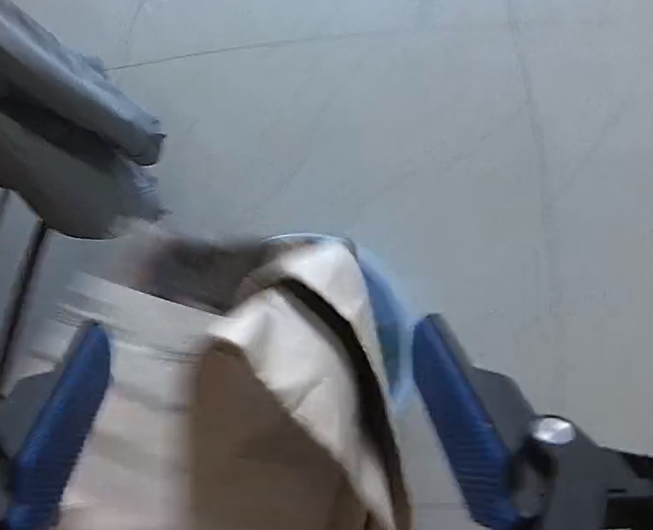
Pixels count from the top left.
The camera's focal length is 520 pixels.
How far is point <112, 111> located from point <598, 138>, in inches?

29.3 inches

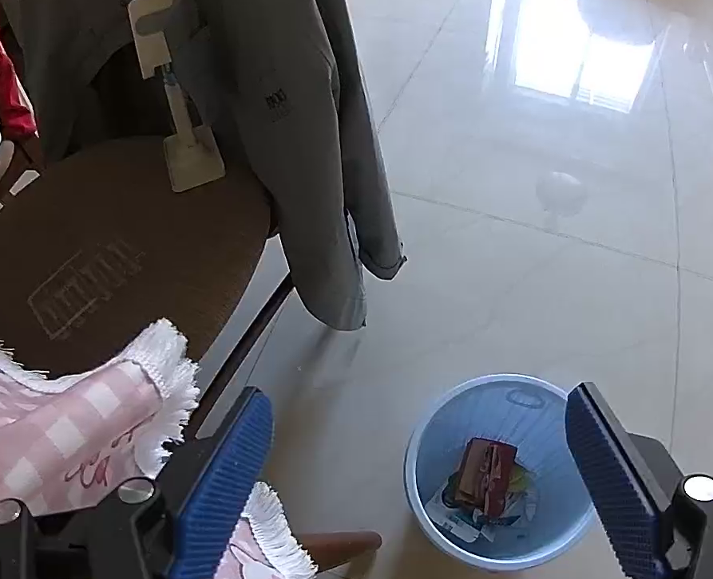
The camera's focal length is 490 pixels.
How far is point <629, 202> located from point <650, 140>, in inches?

11.6 inches

